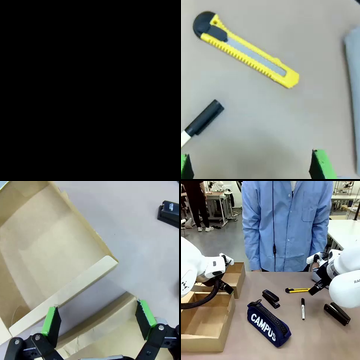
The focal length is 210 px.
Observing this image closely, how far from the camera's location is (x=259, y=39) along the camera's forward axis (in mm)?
265

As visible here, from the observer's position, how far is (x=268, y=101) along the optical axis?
0.256 meters

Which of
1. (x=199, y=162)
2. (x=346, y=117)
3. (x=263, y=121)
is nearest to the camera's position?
(x=199, y=162)

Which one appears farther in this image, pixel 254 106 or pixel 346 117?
pixel 346 117

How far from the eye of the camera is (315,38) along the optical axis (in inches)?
11.30

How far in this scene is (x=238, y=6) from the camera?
10.46 inches

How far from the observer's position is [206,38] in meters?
0.238

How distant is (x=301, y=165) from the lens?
25.4 centimetres

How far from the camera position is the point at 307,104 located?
268mm

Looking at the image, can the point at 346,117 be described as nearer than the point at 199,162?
No

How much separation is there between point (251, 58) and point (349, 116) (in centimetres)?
15.3

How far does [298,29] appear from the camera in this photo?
0.926ft

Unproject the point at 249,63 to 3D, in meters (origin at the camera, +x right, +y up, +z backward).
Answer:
(-0.024, 0.030, -0.251)

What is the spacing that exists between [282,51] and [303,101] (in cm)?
6.8

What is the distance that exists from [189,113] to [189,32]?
0.099m

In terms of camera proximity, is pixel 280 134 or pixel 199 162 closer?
pixel 199 162

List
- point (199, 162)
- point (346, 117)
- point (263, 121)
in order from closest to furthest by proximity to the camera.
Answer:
point (199, 162)
point (263, 121)
point (346, 117)

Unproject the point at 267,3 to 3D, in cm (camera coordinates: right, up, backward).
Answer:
(-0.2, 11.7, -27.7)

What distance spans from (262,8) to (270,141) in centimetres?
17.1

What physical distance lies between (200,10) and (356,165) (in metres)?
0.292

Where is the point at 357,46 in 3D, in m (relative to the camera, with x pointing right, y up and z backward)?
(0.115, 0.057, -0.262)

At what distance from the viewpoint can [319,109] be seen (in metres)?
0.272

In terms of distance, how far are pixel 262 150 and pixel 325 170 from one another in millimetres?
142
